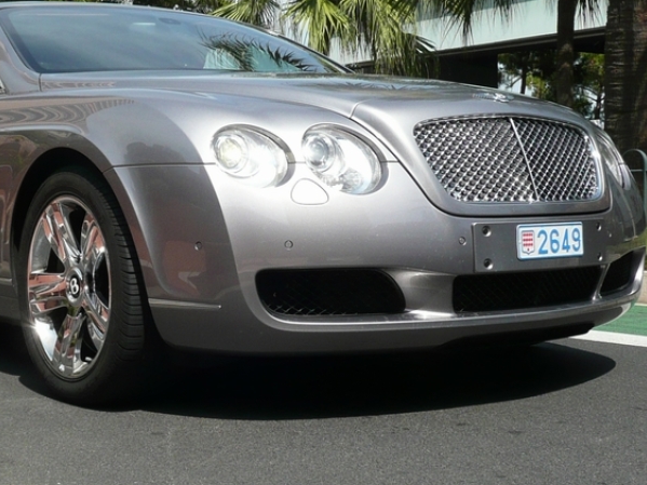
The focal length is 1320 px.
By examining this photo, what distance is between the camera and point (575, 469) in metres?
3.61

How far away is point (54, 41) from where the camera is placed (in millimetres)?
5269

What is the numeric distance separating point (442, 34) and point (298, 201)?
96.6 ft

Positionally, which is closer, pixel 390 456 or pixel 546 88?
pixel 390 456

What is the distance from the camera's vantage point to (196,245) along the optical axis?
4.02m

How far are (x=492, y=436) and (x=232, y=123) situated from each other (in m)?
1.24

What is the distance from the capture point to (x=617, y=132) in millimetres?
11105

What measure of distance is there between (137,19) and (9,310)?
1.48 meters

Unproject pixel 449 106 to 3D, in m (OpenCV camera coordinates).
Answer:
(0.41, -0.44, 4.32)

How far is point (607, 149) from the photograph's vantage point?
15.9 feet

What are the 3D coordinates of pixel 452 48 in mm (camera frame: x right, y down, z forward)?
(3215, -4880, 33305)

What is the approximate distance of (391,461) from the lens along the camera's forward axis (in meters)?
3.72

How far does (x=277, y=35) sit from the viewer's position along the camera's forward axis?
20.4 ft

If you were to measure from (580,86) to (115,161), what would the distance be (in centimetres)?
4264

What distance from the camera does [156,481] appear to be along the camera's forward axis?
3577mm

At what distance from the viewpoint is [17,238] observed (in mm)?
4853

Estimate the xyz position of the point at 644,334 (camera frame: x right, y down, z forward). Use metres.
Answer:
(1.53, 0.44, 6.40)

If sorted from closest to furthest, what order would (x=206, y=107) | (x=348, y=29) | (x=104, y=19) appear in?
(x=206, y=107), (x=104, y=19), (x=348, y=29)

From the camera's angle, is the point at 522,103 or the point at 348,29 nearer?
the point at 522,103

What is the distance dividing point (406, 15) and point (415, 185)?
12372 mm

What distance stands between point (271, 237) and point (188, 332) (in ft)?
1.41

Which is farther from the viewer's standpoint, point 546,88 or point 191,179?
point 546,88

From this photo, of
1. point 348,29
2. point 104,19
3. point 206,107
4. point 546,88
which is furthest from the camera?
point 546,88
